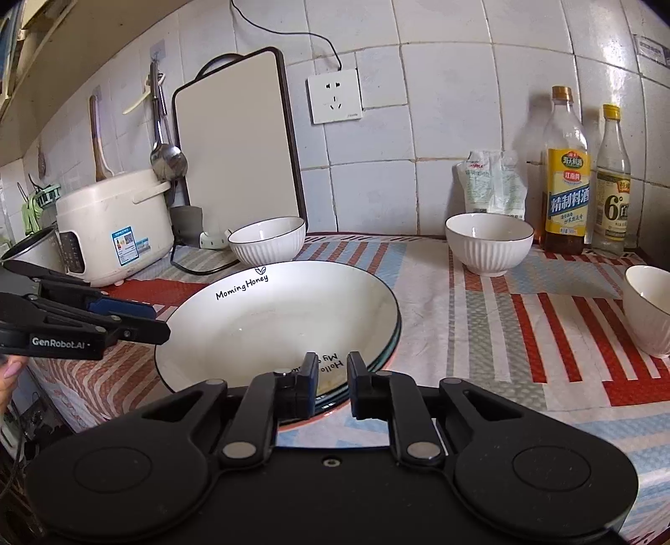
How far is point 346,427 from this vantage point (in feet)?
0.657

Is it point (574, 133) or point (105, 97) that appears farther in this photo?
point (105, 97)

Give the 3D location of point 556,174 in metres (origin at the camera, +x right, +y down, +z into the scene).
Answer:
(0.326, -0.168, 0.340)

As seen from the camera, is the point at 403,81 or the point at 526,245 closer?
the point at 526,245

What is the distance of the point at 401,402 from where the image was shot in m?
0.079

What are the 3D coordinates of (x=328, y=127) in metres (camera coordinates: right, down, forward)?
(-0.004, -0.282, 0.488)

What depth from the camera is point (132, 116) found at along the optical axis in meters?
0.589

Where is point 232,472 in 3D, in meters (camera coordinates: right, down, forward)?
(-0.019, 0.035, 0.051)

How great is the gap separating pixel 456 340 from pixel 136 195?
59.9 cm

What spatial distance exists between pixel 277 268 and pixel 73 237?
1.491 ft

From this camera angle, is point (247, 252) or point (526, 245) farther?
point (247, 252)

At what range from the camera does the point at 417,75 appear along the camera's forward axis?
0.397m

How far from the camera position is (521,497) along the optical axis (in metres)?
0.038

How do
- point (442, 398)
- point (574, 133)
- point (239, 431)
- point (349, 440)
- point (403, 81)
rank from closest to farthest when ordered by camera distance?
point (239, 431)
point (442, 398)
point (349, 440)
point (574, 133)
point (403, 81)

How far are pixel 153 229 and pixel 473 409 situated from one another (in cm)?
65.5

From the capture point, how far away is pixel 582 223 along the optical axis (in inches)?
13.79

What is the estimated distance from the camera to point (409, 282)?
1.217 ft

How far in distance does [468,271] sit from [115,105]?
933 mm

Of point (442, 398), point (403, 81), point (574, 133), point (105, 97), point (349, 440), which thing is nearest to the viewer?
point (442, 398)

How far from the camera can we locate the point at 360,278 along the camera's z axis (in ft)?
0.956

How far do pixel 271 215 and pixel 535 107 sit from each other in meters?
0.504

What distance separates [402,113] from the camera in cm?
43.8

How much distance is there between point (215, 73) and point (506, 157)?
551 millimetres
